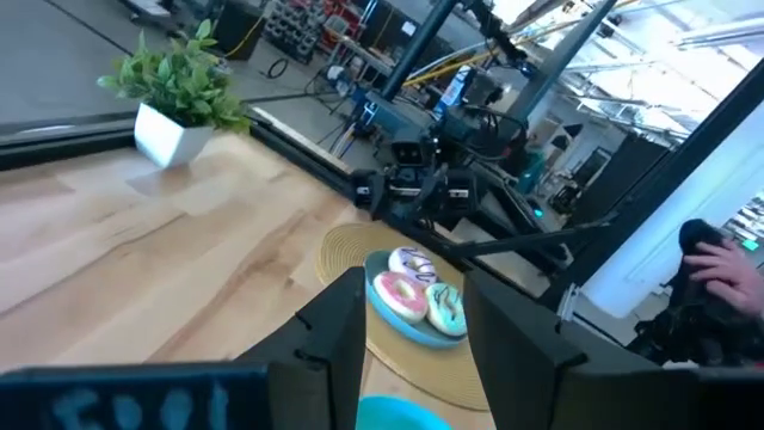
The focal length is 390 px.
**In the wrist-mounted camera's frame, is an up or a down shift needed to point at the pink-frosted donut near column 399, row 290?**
down

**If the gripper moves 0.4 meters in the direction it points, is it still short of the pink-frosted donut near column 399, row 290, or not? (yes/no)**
no

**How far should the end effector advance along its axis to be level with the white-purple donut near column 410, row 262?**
0.404 meters

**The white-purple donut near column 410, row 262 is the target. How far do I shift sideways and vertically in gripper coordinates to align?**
0.024 meters right and 0.193 meters down

